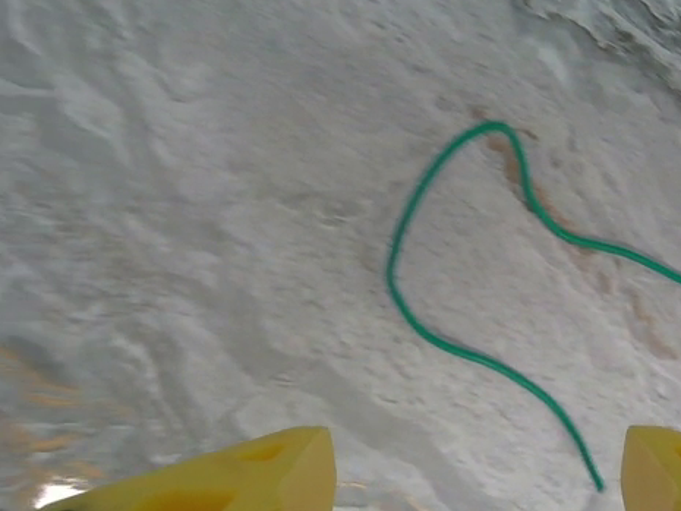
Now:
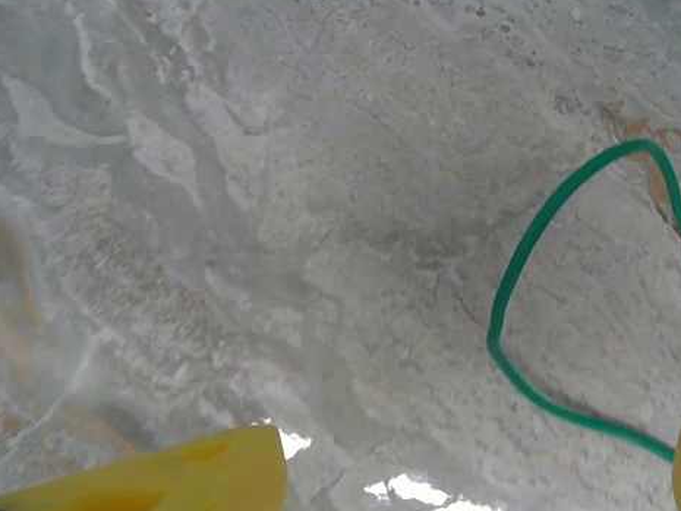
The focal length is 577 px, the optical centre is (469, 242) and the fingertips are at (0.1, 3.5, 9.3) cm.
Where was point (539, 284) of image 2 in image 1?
[421, 241]
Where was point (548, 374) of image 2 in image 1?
[426, 313]
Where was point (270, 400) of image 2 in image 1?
[183, 333]
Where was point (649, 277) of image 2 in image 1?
[504, 240]
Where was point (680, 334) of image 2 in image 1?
[526, 285]
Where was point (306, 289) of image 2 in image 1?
[222, 237]
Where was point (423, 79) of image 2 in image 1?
[333, 72]
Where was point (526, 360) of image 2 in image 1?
[409, 302]
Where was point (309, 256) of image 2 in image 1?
[226, 209]
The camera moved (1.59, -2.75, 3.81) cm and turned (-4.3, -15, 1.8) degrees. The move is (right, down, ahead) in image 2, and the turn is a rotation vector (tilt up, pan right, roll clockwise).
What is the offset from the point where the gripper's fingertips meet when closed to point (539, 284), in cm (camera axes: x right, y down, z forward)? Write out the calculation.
Same point in image 1: (421, 241)
Lens distortion: small
Without the rotation = (421, 241) rotated by (4.3, 15, -1.8) degrees = (573, 196)
Disparity in y = 196 − 284 = -88 px
Pixels from centre = 196 − 242 = -46 px
Depth = (focal length × move down − pixels from centre × move ahead) ÷ disparity = (577 × (-2.75) − (-46) × 3.81) ÷ (-88) = (-1586.75 − (-175.26)) ÷ (-88) = -1411.49 ÷ (-88) = 16.0 cm
Right of the camera = (x − centre x) × depth ÷ focal length = (539 − 469) × 16.0 ÷ 577 = 1.9 cm
Down from the camera = (y − centre y) × depth ÷ focal length = (284 − 242) × 16.0 ÷ 577 = 1.2 cm
From the fingertips = (right, down, depth) − fingertips = (1.9, 1.2, 16.0) − (0.1, 3.5, 9.3) = (1.8, -2.3, 6.7) cm
Between the fingers? no
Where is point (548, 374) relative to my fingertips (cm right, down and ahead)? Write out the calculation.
Same point in image 1: (426, 313)
Lens distortion: small
Without the rotation = (426, 313) rotated by (4.3, 15, -1.8) degrees = (580, 269)
Disparity in y = 269 − 374 = -105 px
Pixels from centre = 269 − 242 = 27 px
Depth = (focal length × move down − pixels from centre × move ahead) ÷ disparity = (577 × (-2.75) − 27 × 3.81) ÷ (-105) = (-1586.75 − 102.87) ÷ (-105) = -1689.62 ÷ (-105) = 16.1 cm
Right of the camera = (x − centre x) × depth ÷ focal length = (548 − 469) × 16.1 ÷ 577 = 2.2 cm
Down from the camera = (y − centre y) × depth ÷ focal length = (374 − 242) × 16.1 ÷ 577 = 3.7 cm
From the fingertips = (right, down, depth) − fingertips = (2.2, 3.7, 16.1) − (0.1, 3.5, 9.3) = (2.1, 0.2, 6.8) cm
Between the fingers? no
